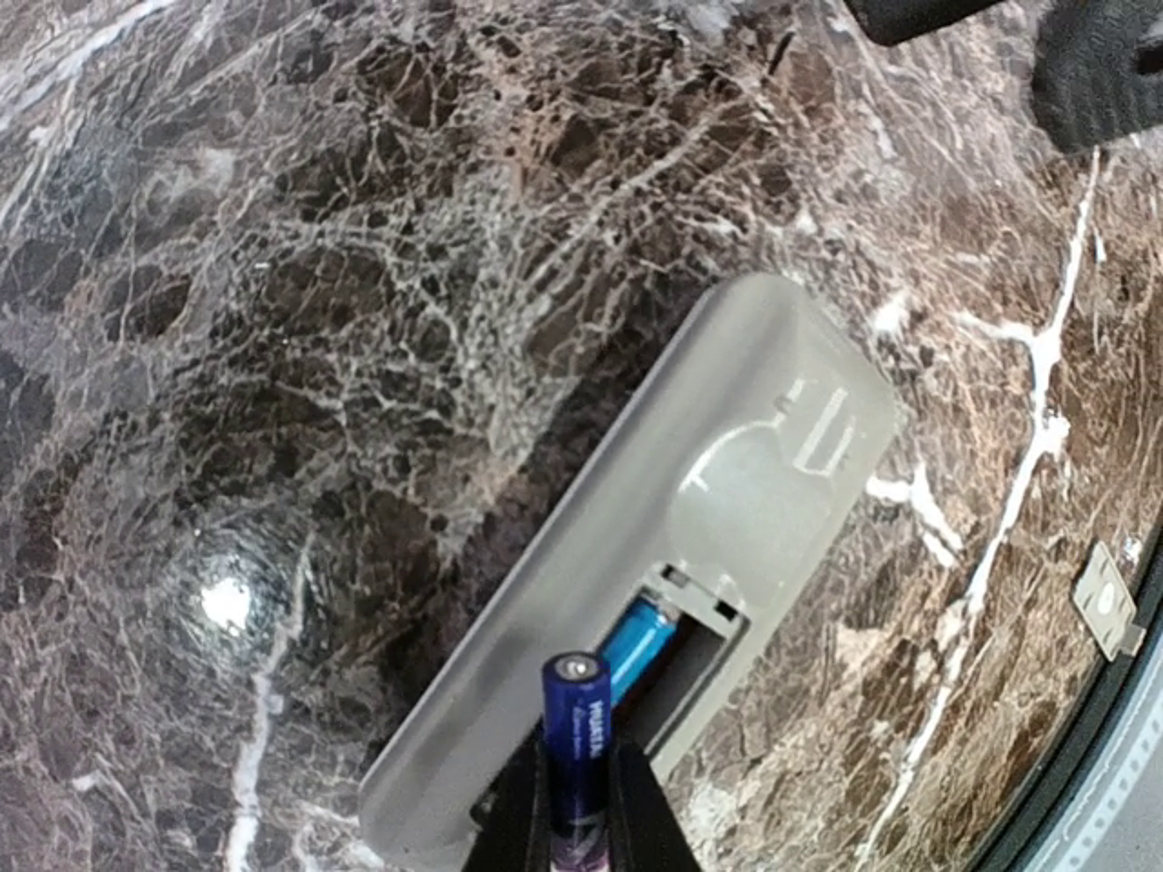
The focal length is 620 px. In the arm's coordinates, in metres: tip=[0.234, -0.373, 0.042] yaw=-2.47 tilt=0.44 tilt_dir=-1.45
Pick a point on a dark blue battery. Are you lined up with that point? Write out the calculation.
Dark blue battery: at (575, 680)
Going straight down, the gripper lands at: (581, 768)
Error right in the image ~ -0.002 m
Error up in the image ~ 0.020 m
Image right, in the arm's axes = (cos(yaw), sin(yaw)) = (cos(-2.47), sin(-2.47)) = (-0.783, -0.622)
Image up, in the arm's axes = (-sin(yaw), cos(yaw)) = (0.622, -0.783)
Move = error right * image right + error up * image up = -0.002 * (-0.783, -0.622) + 0.020 * (0.622, -0.783) = (0.014, -0.014) m
Goal = tip + move = (0.234, -0.373) + (0.014, -0.014) = (0.248, -0.387) m
Length of the move = sqrt(0.014**2 + (-0.014)**2) = 0.01980 m
Lined up (within 0.02 m)? 0.01980 < 0.02, so yes
